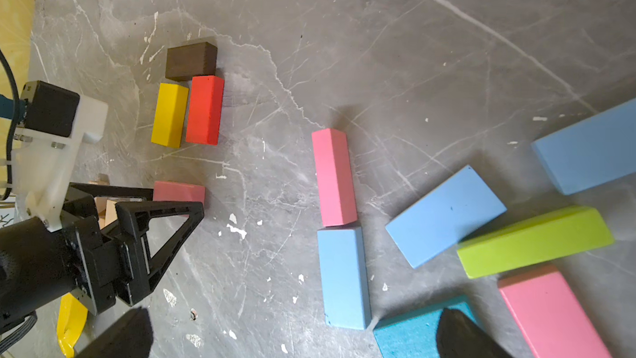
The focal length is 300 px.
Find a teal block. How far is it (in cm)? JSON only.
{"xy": [410, 342], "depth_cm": 17.8}
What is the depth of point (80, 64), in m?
0.44
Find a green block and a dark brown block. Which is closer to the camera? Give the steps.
Green block: pixel (535, 241), depth ≈ 14.2 cm
Dark brown block: pixel (191, 60), depth ≈ 29.7 cm
Depths: 14.2 < 29.7
Answer: green block
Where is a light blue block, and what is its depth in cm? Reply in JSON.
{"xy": [344, 277], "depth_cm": 20.2}
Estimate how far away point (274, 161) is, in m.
0.26
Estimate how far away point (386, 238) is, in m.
0.20
